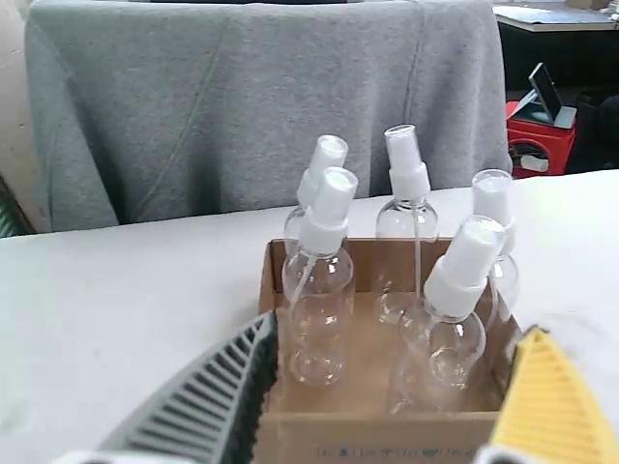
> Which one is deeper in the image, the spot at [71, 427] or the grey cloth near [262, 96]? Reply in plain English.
Of the two, the grey cloth near [262, 96] and the spot at [71, 427], the farther is the grey cloth near [262, 96].
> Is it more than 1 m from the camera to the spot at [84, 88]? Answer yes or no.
no
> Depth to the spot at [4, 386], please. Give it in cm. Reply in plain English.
Relative to the camera, the spot at [4, 386] sits at a depth of 35.2 cm.
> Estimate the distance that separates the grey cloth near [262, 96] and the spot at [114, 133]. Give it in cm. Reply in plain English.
Measured point to point, the grey cloth near [262, 96] and the spot at [114, 133] are 18.3 cm apart.
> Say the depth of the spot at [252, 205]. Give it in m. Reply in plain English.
The spot at [252, 205] lies at roughly 0.549 m from the camera.
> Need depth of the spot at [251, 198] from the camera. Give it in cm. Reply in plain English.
In this image, the depth of the spot at [251, 198] is roughly 54.1 cm.
